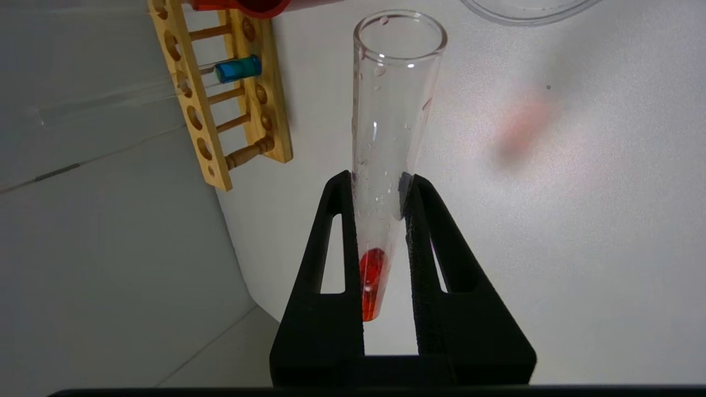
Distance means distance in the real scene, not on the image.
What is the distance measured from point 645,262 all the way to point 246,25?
0.350 meters

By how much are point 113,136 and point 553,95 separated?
1.633 ft

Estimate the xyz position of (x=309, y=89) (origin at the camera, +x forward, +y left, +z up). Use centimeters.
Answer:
(32.4, 3.6, 9.7)

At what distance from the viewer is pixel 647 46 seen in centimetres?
16.2

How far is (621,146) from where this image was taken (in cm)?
18.6

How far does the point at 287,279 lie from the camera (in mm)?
567

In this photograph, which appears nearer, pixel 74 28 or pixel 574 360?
pixel 574 360

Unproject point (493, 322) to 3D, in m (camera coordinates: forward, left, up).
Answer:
(0.073, -0.030, -0.026)

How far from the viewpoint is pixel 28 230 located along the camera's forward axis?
1.383ft

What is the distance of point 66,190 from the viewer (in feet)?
1.442

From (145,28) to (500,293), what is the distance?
500 mm

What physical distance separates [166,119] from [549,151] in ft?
1.590

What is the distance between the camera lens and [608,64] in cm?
17.4

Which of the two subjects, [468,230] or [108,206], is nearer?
[468,230]

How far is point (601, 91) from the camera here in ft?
0.593

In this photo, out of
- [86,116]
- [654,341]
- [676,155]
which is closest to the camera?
[676,155]

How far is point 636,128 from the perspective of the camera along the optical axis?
0.585ft

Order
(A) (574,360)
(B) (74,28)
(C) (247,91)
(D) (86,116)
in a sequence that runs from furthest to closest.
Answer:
(D) (86,116)
(B) (74,28)
(C) (247,91)
(A) (574,360)

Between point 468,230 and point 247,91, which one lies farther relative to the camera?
point 247,91

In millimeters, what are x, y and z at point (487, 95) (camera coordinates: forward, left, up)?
(221, -86, 63)

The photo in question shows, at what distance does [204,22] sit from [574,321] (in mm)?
446

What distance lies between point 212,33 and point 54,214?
0.314 metres

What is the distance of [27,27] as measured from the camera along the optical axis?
0.367 metres
